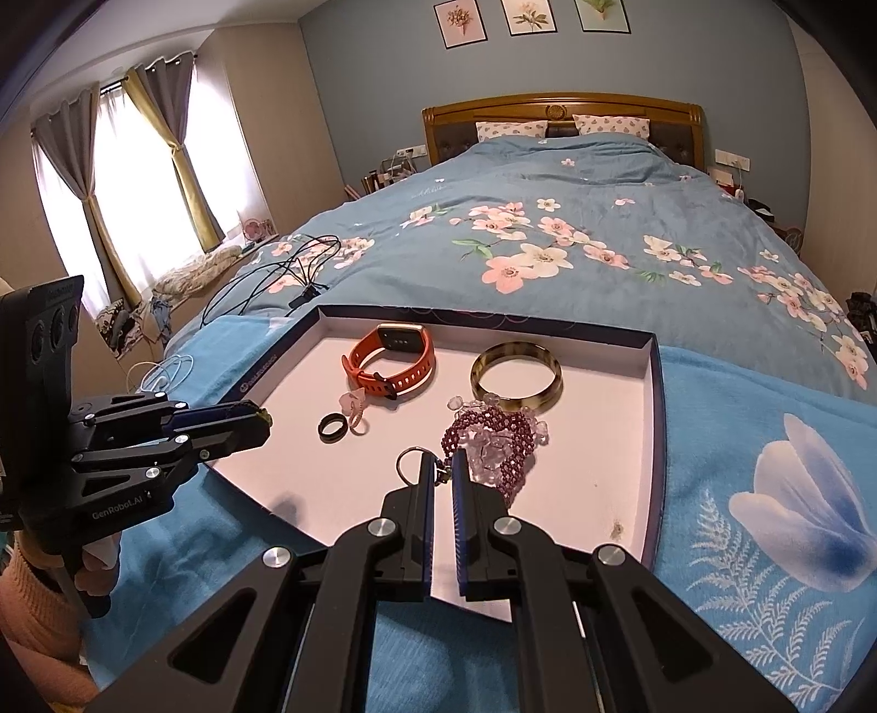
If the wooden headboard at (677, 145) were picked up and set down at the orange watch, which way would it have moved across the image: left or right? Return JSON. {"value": "left"}
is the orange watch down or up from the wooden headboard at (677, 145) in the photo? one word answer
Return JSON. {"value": "down"}
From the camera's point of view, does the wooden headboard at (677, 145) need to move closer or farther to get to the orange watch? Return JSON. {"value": "closer"}
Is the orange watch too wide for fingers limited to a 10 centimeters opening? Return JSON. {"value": false}
